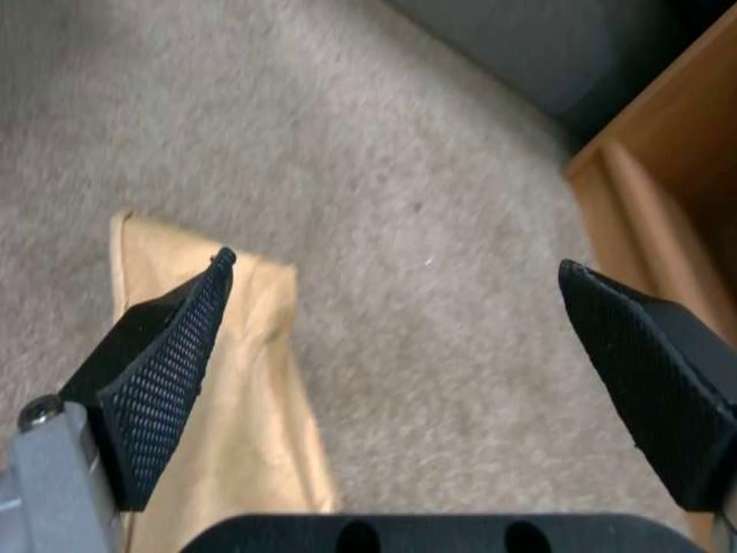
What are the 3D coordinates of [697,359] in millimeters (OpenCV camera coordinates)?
(68, 13, 76)

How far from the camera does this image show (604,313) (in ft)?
0.324

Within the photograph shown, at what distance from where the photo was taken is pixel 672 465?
0.257 ft

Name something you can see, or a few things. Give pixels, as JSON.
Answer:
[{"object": "tan bag", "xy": [246, 399]}]

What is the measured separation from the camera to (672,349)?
0.257ft

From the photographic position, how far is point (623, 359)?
9.2cm

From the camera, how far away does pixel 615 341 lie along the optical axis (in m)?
0.095

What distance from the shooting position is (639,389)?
0.087 m

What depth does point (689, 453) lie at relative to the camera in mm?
74

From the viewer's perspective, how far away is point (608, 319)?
0.097m

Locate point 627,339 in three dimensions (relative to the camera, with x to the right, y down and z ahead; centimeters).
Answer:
(6.3, 1.1, 9.0)
